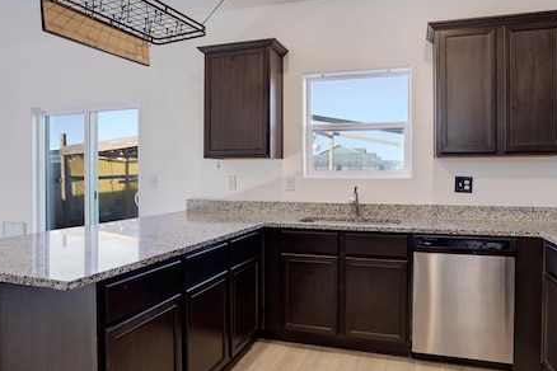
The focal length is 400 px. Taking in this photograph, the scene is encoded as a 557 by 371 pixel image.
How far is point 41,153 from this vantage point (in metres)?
4.63

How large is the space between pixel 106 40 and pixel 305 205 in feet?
6.42

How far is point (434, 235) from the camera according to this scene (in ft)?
8.32

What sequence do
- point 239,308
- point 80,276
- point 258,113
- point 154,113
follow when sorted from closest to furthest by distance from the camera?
point 80,276 < point 239,308 < point 258,113 < point 154,113

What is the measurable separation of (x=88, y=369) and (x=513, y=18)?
10.1ft

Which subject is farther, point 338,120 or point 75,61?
point 75,61

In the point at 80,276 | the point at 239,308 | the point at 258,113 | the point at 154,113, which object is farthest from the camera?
the point at 154,113

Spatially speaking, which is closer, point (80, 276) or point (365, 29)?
point (80, 276)

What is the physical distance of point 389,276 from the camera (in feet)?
8.67

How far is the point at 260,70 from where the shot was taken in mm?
3139

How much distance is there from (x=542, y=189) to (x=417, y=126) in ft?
3.24

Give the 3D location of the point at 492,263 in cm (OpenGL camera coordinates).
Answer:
(132, -48, -244)

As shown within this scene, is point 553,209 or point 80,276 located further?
point 553,209

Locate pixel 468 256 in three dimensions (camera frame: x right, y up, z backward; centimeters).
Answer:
(119, -44, -248)

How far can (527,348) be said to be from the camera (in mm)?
2411

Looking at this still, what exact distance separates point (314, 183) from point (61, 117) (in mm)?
3109

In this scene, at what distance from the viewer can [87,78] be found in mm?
4275

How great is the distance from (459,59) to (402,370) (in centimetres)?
211

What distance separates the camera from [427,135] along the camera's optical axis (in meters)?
3.09

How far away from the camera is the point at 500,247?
2436mm

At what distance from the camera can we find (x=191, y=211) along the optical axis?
12.0 ft

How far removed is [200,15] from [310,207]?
209 centimetres

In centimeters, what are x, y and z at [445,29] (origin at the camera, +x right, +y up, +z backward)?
(117, 109, -273)
